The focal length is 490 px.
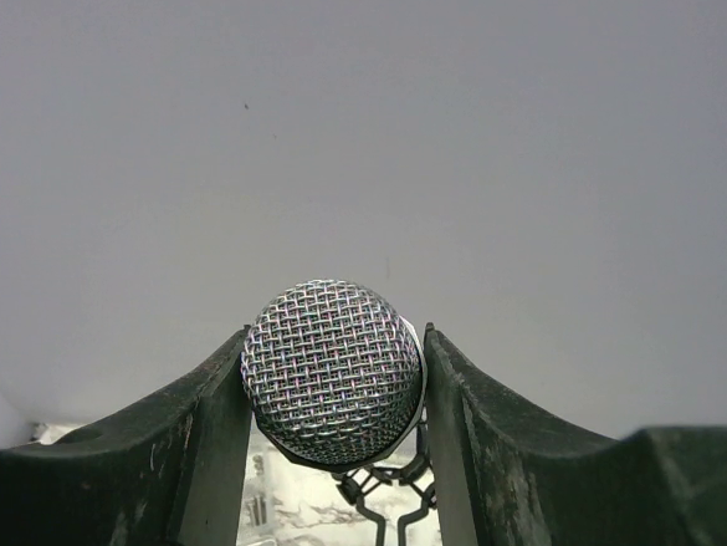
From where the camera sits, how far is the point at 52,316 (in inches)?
24.02

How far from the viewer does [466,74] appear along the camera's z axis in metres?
0.332

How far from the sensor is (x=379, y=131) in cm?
37.2

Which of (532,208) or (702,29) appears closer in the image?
(702,29)

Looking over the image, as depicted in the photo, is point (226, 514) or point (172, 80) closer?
point (226, 514)

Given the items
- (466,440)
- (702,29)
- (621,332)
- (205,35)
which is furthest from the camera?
(621,332)

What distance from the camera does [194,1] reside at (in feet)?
1.093

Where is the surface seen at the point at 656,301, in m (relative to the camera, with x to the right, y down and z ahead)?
(0.258, 0.025, 0.425)

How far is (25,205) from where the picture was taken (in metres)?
0.490

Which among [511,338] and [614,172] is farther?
[511,338]

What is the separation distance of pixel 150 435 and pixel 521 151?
34.4 centimetres

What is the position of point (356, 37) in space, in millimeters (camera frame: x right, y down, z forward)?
(-5, -159, 330)

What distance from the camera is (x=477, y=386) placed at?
9.8 cm

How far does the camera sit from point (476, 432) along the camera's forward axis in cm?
7.5

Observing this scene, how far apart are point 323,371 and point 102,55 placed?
0.376m

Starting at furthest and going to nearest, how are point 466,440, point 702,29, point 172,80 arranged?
point 172,80 → point 702,29 → point 466,440

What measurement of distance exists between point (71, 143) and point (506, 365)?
47.1 centimetres

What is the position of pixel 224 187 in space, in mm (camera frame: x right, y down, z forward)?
(-123, -76, 433)

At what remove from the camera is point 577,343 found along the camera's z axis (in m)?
0.476

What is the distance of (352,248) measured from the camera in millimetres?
452

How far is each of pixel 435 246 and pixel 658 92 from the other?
0.648 feet

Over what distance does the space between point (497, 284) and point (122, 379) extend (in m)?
0.537

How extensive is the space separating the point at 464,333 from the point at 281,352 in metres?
0.408
